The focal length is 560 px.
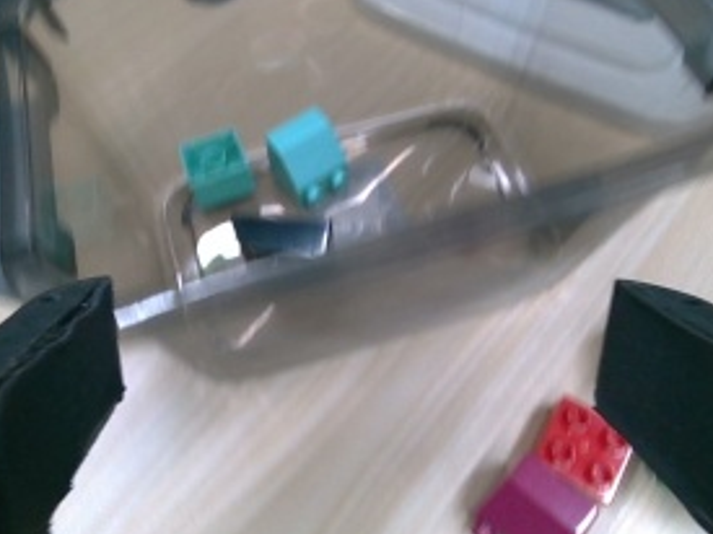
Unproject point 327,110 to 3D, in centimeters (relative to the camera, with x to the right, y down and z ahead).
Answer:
(-1.7, -9.3, 33.7)

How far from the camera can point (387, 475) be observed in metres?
0.246

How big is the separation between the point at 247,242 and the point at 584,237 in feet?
0.488

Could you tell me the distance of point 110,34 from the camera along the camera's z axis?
231 millimetres

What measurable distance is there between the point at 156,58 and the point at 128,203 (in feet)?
0.454

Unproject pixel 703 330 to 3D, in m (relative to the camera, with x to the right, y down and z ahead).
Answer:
(0.046, 0.008, 0.078)

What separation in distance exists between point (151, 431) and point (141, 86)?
210 millimetres

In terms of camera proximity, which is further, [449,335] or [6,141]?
[449,335]

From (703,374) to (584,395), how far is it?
0.201 m

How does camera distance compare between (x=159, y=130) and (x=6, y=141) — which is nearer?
(x=6, y=141)

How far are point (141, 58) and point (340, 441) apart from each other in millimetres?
267

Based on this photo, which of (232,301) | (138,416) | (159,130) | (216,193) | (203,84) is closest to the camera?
(232,301)

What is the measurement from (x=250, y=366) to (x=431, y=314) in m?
0.092

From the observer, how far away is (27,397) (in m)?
0.063

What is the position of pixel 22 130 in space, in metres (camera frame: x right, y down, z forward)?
(-0.108, -0.044, 0.174)

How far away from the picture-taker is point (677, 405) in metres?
0.081

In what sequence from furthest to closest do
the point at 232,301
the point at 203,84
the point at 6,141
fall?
the point at 203,84 > the point at 6,141 > the point at 232,301

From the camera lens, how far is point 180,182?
312mm

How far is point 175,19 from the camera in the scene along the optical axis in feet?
1.193

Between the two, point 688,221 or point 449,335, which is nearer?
point 449,335

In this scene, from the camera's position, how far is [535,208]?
0.154 meters

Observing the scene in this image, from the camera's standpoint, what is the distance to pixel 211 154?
29.2cm

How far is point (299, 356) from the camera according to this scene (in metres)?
0.270
